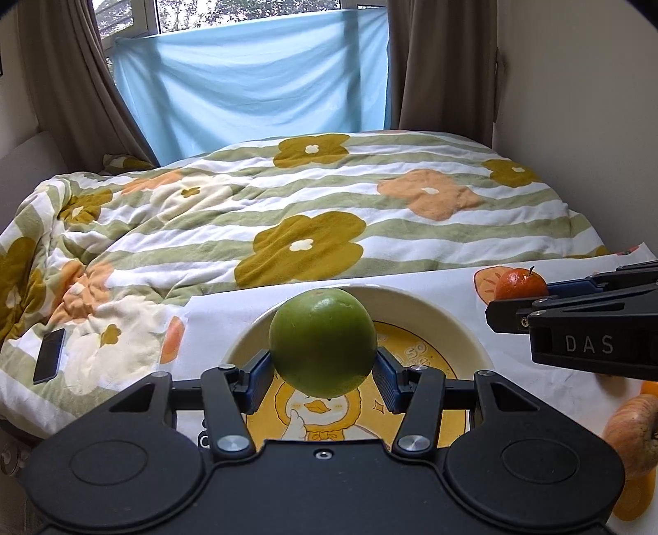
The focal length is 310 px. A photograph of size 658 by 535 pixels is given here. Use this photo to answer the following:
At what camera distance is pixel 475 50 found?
0.940 m

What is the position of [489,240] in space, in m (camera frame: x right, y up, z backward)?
(0.380, 0.105, -0.627)

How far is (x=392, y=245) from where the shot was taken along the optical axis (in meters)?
0.605

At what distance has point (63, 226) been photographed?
2.206 ft

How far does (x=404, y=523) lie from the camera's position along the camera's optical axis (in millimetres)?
40

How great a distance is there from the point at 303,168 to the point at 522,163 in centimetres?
96.1

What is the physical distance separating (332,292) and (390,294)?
0.124 metres

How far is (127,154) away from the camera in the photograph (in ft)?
3.891

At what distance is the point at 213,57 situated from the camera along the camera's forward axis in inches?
40.07

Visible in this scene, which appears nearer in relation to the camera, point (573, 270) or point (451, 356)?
point (451, 356)

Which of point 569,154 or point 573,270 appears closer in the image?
point 573,270

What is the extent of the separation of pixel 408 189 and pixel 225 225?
1.609 feet

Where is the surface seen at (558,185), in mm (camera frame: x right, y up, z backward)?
(905, 388, -878)

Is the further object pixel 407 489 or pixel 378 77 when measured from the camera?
pixel 378 77

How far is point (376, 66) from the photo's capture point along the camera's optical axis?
115.9 centimetres

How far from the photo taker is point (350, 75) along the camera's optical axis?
1182 mm

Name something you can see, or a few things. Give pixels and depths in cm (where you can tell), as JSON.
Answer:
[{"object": "dark phone", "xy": [49, 356]}, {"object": "round green apple", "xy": [323, 342], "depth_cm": 12.0}]

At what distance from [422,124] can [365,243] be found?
0.981m
